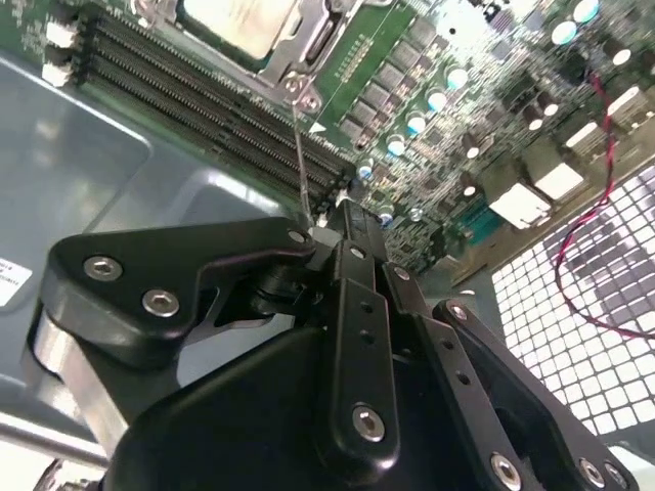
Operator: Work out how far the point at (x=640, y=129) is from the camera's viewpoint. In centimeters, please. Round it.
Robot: That's 17cm.
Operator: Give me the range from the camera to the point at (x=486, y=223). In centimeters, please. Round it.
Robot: About 22cm from the camera.
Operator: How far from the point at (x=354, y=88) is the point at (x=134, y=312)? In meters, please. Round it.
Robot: That's roughly 0.15m.
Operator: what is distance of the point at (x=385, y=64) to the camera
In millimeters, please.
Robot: Roughly 175mm from the viewpoint.
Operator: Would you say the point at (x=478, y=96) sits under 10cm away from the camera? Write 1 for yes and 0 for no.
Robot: 0
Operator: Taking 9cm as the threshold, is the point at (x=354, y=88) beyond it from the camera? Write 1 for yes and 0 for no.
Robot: 1
